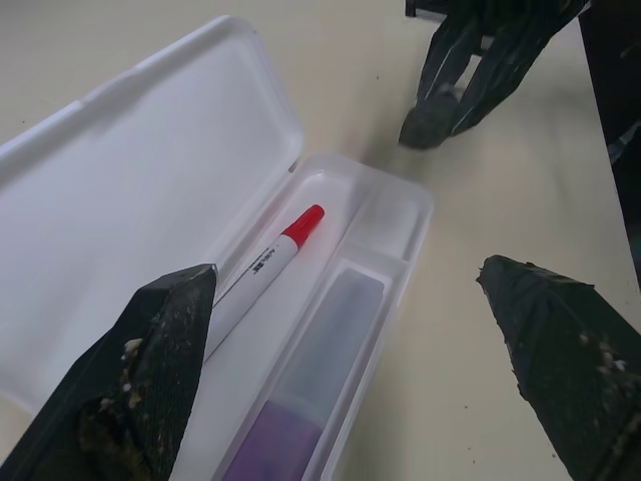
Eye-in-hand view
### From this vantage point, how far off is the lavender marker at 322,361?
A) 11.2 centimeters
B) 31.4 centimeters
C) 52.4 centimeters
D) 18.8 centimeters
D)

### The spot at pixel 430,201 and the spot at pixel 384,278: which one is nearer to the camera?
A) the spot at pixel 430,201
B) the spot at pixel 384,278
B)

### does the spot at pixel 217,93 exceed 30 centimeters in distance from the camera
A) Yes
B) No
B)

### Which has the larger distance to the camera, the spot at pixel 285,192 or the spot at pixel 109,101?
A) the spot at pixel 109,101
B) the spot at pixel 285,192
B)

